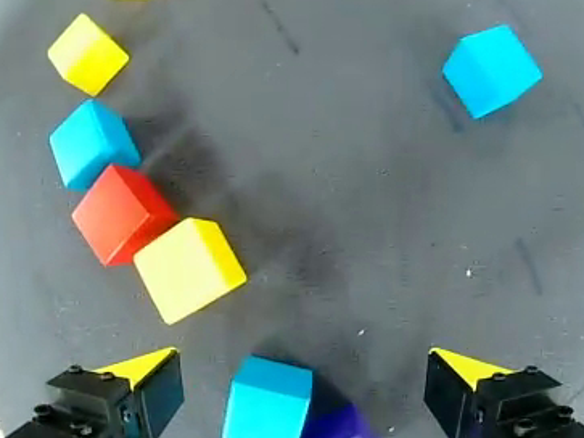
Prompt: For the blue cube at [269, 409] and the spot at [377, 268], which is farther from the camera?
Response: the spot at [377, 268]

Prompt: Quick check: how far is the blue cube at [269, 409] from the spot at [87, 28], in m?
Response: ~0.195 meters

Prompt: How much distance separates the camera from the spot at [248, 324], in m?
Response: ~0.144 meters

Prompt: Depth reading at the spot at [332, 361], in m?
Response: ~0.139 meters

